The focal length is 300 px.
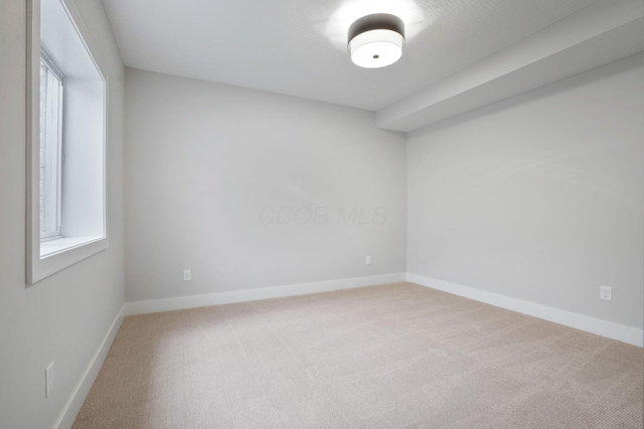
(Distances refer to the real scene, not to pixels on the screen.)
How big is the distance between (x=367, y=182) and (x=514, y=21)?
2437 millimetres

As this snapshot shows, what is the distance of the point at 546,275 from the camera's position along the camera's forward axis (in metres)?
2.95

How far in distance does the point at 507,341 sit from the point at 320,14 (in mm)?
2980

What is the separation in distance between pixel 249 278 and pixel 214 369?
5.20 feet

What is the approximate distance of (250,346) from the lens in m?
2.35

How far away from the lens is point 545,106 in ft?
9.61

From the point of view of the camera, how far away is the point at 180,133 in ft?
10.6

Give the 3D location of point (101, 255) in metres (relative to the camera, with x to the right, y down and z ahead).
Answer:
(-1.54, 0.29, 2.07)

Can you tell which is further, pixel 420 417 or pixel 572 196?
pixel 572 196

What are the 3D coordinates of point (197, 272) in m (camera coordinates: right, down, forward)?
(-1.38, 0.65, 3.30)

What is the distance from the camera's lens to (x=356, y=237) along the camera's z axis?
425 centimetres

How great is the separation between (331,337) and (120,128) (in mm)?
2687

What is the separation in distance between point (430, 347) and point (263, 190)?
2429 mm

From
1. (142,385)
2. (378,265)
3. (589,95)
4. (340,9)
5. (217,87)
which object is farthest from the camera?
(378,265)

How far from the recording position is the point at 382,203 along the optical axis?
14.6ft

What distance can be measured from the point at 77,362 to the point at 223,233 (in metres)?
1.93

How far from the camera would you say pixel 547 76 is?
272 centimetres

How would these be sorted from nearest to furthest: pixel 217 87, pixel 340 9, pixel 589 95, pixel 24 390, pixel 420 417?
pixel 24 390
pixel 420 417
pixel 340 9
pixel 589 95
pixel 217 87

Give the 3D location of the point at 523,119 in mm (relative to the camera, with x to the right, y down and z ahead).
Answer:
(2120, -1004, 3117)

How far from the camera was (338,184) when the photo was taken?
4121 mm

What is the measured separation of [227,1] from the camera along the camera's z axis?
210 centimetres

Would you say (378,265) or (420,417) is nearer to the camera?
(420,417)

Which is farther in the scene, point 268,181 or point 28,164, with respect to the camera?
point 268,181
